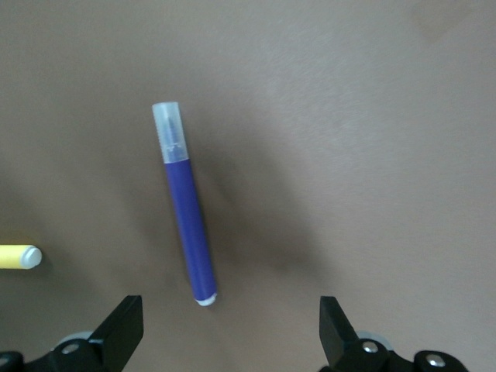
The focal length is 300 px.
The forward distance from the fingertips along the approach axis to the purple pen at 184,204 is 3.0 cm.
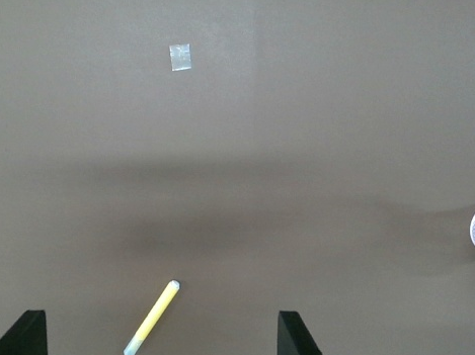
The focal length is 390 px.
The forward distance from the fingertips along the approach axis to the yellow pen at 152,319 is 36.2 cm.
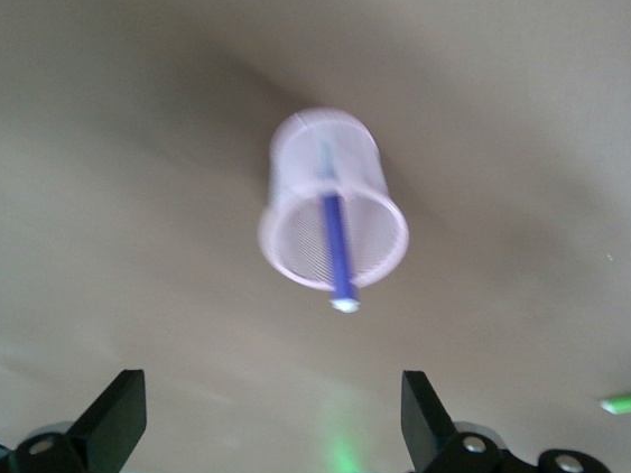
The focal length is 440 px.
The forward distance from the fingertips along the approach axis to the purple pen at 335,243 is 15.5 cm.
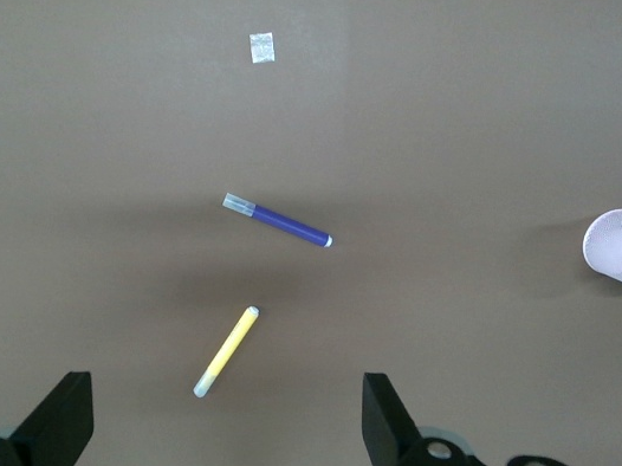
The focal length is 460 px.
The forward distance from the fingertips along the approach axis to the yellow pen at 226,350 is 37.5 cm.
